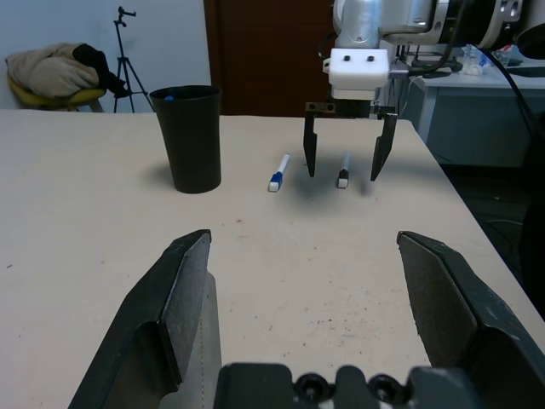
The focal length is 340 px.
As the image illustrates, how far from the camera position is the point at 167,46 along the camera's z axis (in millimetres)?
2066

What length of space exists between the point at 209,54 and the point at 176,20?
0.865 feet

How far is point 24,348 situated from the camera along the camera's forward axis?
221 mm

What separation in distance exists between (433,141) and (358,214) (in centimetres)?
181.0

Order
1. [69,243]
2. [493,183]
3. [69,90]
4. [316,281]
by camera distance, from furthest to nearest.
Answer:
[493,183]
[69,90]
[69,243]
[316,281]

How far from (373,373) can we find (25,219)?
1.242ft

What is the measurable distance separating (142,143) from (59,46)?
1.22 metres

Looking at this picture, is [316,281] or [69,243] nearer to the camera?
[316,281]

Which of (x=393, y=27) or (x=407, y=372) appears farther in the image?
(x=393, y=27)

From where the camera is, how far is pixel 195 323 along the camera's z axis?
3.86 inches

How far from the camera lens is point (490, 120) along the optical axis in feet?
6.03

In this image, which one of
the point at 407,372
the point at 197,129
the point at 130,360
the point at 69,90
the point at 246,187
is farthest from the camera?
the point at 69,90

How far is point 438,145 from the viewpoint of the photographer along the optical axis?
1.93 m

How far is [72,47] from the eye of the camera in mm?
1410

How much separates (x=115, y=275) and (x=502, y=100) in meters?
2.12

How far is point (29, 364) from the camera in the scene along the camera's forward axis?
0.691ft

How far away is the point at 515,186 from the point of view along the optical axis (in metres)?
1.92

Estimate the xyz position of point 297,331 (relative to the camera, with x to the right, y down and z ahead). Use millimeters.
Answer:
(17, 86, 229)

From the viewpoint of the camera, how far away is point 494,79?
1.30 metres

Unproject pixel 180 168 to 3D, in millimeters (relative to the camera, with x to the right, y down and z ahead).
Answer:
(-106, -43, 390)

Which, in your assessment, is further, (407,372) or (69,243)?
(69,243)

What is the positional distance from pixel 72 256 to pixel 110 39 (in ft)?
7.03

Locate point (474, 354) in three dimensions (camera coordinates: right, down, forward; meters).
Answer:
(0.046, 0.034, 0.076)
